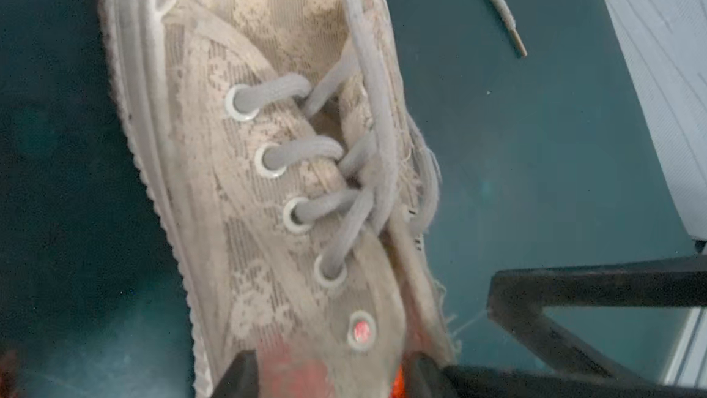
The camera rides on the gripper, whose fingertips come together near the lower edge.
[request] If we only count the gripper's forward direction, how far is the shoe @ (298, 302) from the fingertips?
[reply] Around 0.5 cm.
